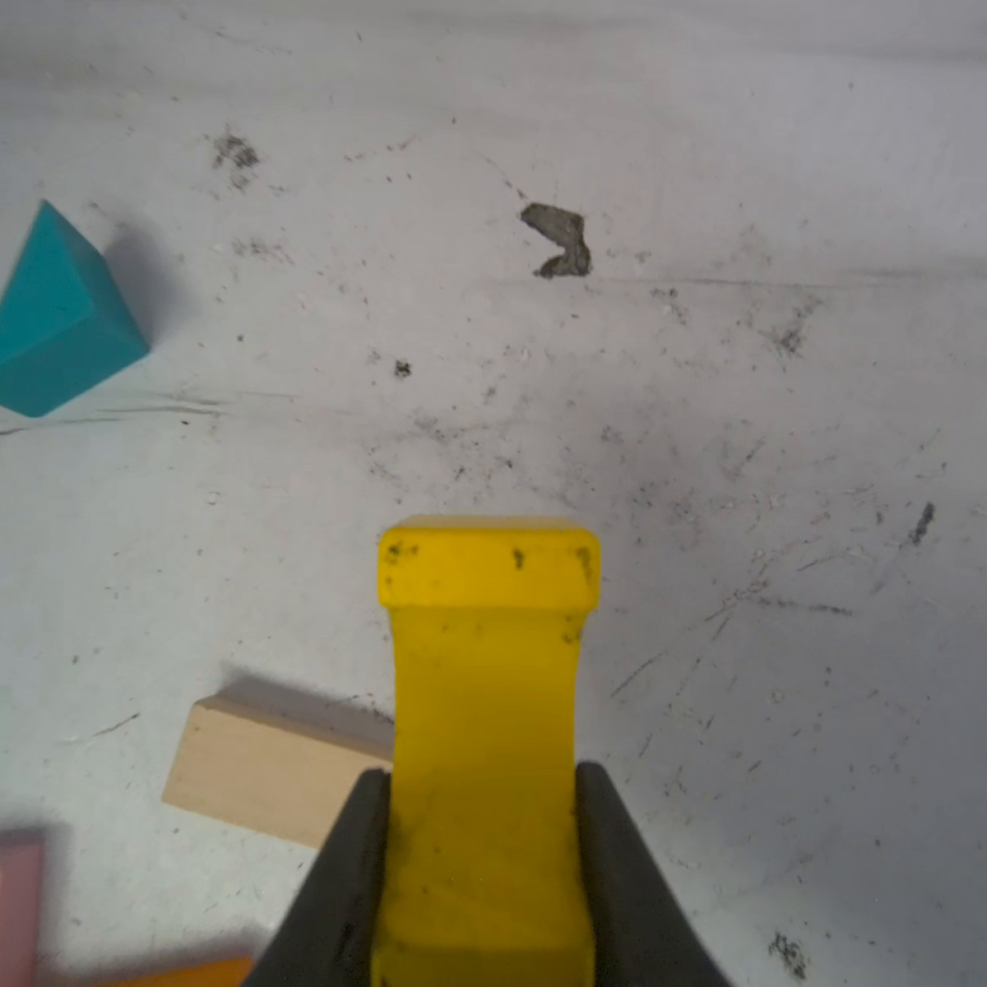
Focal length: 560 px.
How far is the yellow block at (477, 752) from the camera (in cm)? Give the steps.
Physical size ≈ 2.6 cm
Endpoints: (394, 751), (573, 754)
Size in pixels = √((573 − 394)² + (754 − 751)²) = 179 px
Depth = focal length × physical size / size in pixels = 560 × 2.6 / 179 = 8.1 cm
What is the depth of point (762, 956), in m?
0.159
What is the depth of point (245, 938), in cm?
15.5
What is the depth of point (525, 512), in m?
0.181
